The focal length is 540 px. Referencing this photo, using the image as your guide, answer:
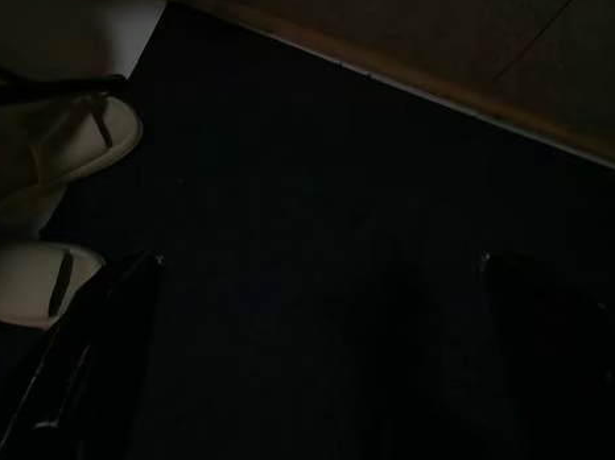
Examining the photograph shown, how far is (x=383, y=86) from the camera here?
719mm

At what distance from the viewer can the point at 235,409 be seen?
24.93 inches

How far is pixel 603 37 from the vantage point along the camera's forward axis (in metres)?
0.512

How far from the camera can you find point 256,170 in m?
0.695

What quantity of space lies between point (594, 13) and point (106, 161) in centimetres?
56.2

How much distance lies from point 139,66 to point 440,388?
0.576 m

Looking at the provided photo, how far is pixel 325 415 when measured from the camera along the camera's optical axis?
0.637m

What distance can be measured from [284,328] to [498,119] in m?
0.394

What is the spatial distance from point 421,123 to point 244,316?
13.45 inches

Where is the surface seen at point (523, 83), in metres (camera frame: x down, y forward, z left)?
(-0.175, 0.640, -0.257)

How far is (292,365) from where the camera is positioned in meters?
0.648

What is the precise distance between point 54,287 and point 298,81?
40.3cm

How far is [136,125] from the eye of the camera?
0.668 m

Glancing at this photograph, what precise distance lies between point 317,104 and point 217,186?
17.4cm

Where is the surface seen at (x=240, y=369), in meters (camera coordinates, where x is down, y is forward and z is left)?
(0.168, 0.644, 0.081)

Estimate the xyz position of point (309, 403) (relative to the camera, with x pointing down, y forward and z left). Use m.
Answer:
(0.206, 0.640, -0.001)

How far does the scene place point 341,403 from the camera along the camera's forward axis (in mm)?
641

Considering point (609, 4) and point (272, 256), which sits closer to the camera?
point (609, 4)

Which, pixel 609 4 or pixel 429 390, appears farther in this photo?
pixel 429 390

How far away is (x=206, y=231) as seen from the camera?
67.8 cm
